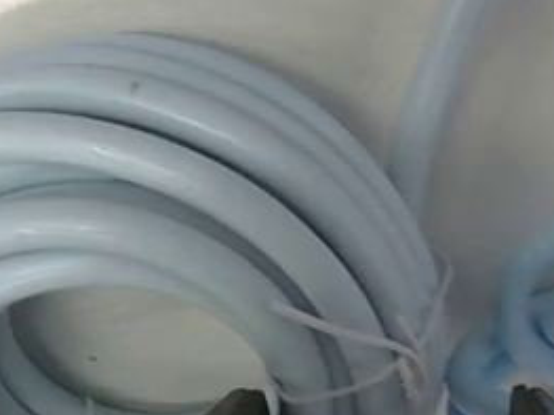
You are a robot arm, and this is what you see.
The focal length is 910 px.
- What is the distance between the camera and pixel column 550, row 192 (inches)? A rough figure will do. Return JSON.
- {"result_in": 7}
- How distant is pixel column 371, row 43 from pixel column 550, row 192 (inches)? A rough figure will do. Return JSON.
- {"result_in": 2}
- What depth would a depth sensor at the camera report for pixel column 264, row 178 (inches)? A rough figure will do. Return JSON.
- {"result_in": 5}
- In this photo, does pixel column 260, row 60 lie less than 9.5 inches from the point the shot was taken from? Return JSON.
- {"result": true}
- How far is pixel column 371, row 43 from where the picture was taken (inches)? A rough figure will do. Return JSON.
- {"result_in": 6}
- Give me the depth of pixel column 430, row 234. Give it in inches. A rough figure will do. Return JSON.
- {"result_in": 7}
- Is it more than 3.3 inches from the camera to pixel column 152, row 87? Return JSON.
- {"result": true}
